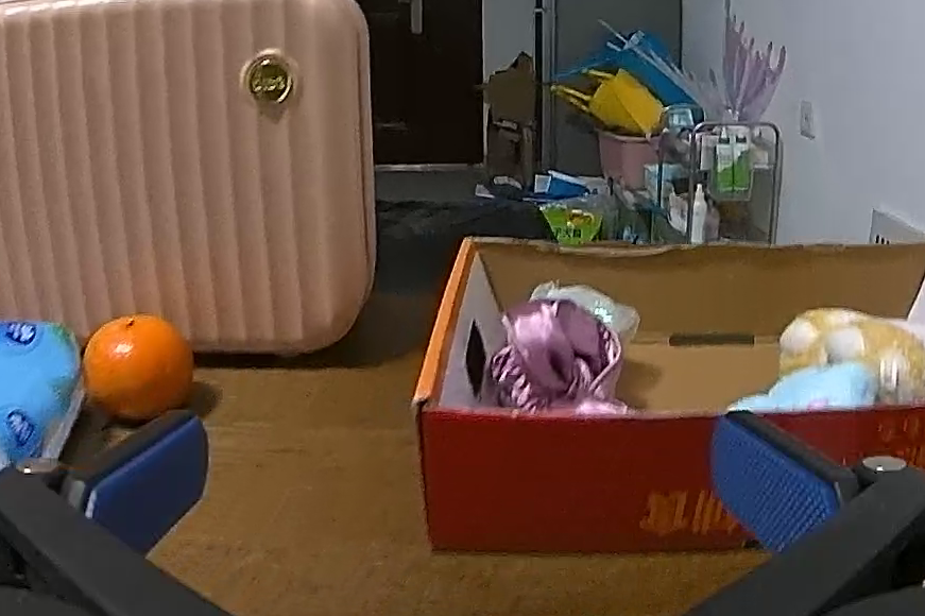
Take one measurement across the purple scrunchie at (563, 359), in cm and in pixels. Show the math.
True size ≈ 6.9 cm
Edge pixels: (492, 356), (622, 356)
Size in the image = 622 − 492 = 130 px
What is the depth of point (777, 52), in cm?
200.6
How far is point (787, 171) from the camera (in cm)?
197.0
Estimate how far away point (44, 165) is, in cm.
44.0
